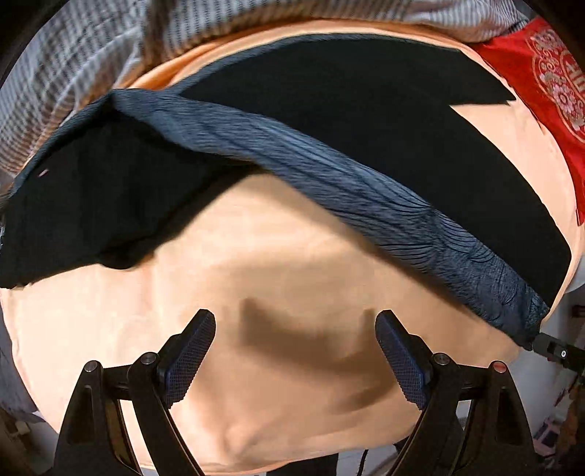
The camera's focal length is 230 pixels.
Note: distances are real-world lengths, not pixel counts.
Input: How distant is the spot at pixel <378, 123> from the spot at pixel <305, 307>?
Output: About 14.9 cm.
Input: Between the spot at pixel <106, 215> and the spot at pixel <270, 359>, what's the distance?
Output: About 18.1 cm.
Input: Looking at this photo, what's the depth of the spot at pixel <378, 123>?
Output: About 15.0 cm.
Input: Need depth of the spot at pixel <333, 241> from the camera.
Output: About 14.7 cm.
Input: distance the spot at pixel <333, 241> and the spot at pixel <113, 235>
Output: About 17.3 cm.
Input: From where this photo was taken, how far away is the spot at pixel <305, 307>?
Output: About 14.2 cm.
